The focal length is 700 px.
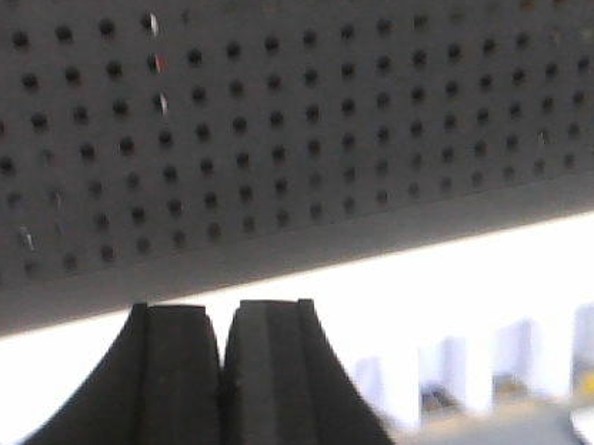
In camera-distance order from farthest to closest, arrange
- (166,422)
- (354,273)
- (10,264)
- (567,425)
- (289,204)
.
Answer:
(567,425) > (354,273) > (289,204) > (10,264) > (166,422)

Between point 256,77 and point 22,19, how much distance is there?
0.307 ft

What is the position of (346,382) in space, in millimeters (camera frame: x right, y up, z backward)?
(6, -21, -94)

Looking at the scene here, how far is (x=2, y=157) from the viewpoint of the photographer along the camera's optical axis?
0.265 m

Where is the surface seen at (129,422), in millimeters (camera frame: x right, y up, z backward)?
(-19, -23, -80)

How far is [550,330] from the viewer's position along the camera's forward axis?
4.618ft

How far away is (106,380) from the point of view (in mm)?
87

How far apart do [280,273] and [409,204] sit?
6.8cm

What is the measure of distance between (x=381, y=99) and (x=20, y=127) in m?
0.153

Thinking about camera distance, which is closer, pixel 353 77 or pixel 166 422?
pixel 166 422

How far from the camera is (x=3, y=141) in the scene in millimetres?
263

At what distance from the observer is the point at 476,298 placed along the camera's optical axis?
349mm

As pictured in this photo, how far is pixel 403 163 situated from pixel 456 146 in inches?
1.02

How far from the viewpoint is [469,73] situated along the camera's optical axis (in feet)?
1.028

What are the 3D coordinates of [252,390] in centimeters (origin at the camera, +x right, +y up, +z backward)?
(-0.6, -2.1, -8.9)

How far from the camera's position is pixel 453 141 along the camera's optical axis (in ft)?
1.075

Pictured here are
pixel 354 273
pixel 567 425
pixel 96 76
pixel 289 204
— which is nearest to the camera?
pixel 96 76

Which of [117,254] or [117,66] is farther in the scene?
[117,254]

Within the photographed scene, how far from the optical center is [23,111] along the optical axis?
0.260 meters

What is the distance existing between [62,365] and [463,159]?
0.202 meters

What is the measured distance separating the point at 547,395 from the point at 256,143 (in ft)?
4.396

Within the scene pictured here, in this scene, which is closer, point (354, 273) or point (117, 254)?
point (117, 254)

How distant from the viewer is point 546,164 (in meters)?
0.351
